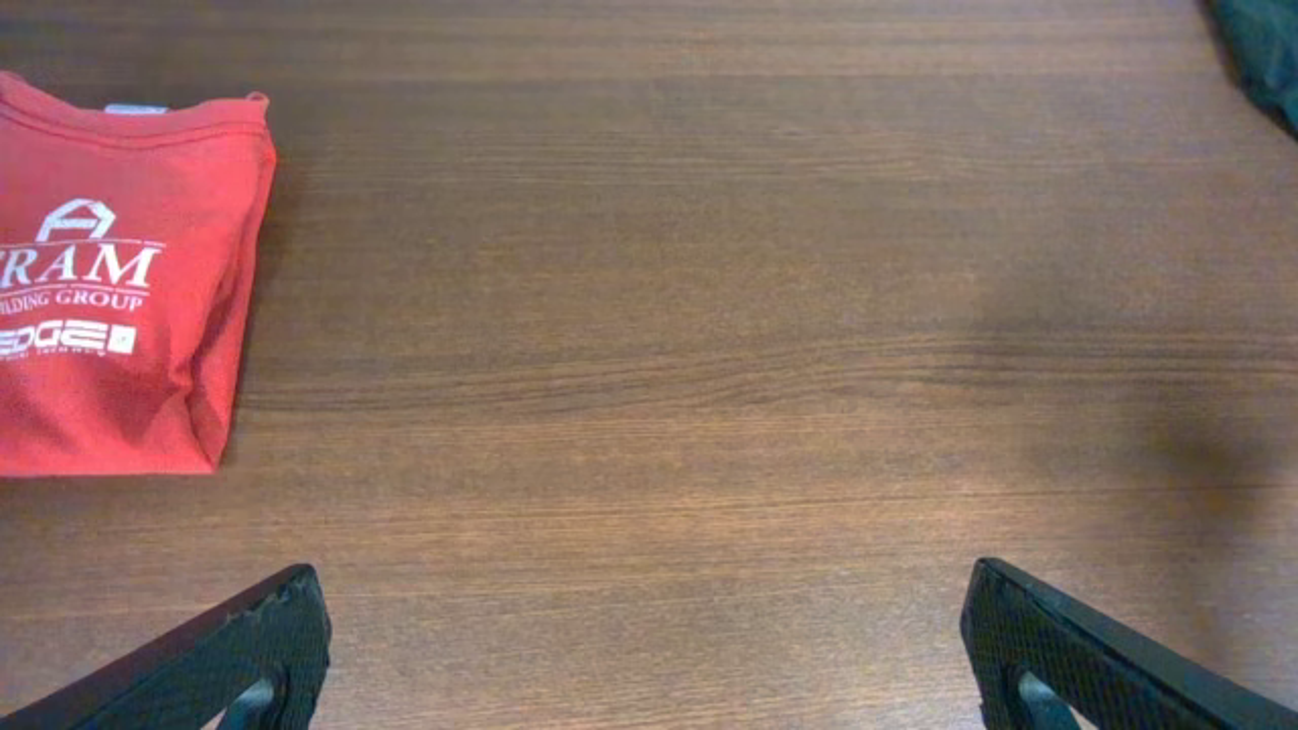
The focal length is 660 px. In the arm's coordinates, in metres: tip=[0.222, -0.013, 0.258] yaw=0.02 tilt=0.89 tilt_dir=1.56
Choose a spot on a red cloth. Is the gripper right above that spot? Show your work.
Red cloth: at (132, 189)
Going straight down, the gripper lands at: (627, 651)
Gap right in the image ≈ -0.297 m
Gap up in the image ≈ 0.242 m
Image right, in the arm's axes = (cos(yaw), sin(yaw)) = (cos(0.02), sin(0.02)) = (1.000, 0.020)
Image up, in the arm's axes = (-sin(yaw), cos(yaw)) = (-0.020, 1.000)
Move = gap right * image right + gap up * image up = -0.297 * (1.000, 0.020) + 0.242 * (-0.020, 1.000) = (-0.302, 0.236) m
Goal = tip + move = (0.222, -0.013) + (-0.302, 0.236) = (-0.080, 0.223) m
Length of the move = sqrt((-0.302)^2 + 0.236^2) = 0.383 m
Lined up (within 0.02 m)? 0.383 >= 0.02, so no
